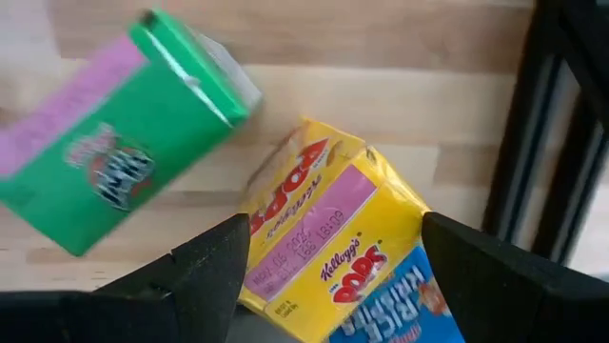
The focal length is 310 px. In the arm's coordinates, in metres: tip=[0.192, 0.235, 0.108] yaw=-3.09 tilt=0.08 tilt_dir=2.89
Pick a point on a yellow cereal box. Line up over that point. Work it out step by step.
Yellow cereal box: pixel (332, 229)
Going straight down, the gripper lands at: (338, 226)
Error right in the picture ≈ -0.002 m
Error up in the picture ≈ 0.000 m
Picture right, in the arm's axes = (cos(yaw), sin(yaw)) = (cos(-3.09), sin(-3.09)) = (-0.999, -0.052)
Picture up, in the arm's axes = (-sin(yaw), cos(yaw)) = (0.052, -0.999)
Move = error right · picture right + error up · picture up = -0.002 · (-0.999, -0.052) + 0.000 · (0.052, -0.999) = (0.002, 0.000) m
Target = tip + move = (0.192, 0.235) + (0.002, 0.000) = (0.194, 0.235) m
Length of the move = √(0.002² + 0.000²) = 0.002 m
Lined up before the move (within 0.02 m)? 0.002 < 0.02, so yes
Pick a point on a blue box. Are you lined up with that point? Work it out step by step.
Blue box: pixel (395, 310)
Going straight down, the gripper lands at: (338, 226)
Error right in the picture ≈ 0.038 m
Error up in the picture ≈ -0.070 m
Picture right, in the arm's axes = (cos(yaw), sin(yaw)) = (cos(-3.09), sin(-3.09)) = (-0.999, -0.052)
Picture up, in the arm's axes = (-sin(yaw), cos(yaw)) = (0.052, -0.999)
Move = error right · picture right + error up · picture up = 0.038 · (-0.999, -0.052) + (-0.070) · (0.052, -0.999) = (-0.042, 0.068) m
Target = tip + move = (0.192, 0.235) + (-0.042, 0.068) = (0.150, 0.303) m
Length of the move = √((-0.042)² + 0.068²) = 0.080 m
Lined up (within 0.02 m)? 0.080 ≥ 0.02, so no
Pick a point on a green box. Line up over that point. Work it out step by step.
Green box: pixel (112, 141)
Going straight down, the gripper lands at: (338, 226)
Error right in the picture ≈ -0.065 m
Error up in the picture ≈ 0.034 m
Picture right, in the arm's axes = (cos(yaw), sin(yaw)) = (cos(-3.09), sin(-3.09)) = (-0.999, -0.052)
Picture up, in the arm's axes = (-sin(yaw), cos(yaw)) = (0.052, -0.999)
Move = error right · picture right + error up · picture up = -0.065 · (-0.999, -0.052) + 0.034 · (0.052, -0.999) = (0.067, -0.031) m
Target = tip + move = (0.192, 0.235) + (0.067, -0.031) = (0.259, 0.204) m
Length of the move = √(0.067² + (-0.031)²) = 0.074 m
Lined up before the move (within 0.02 m)? 0.074 ≥ 0.02, so no
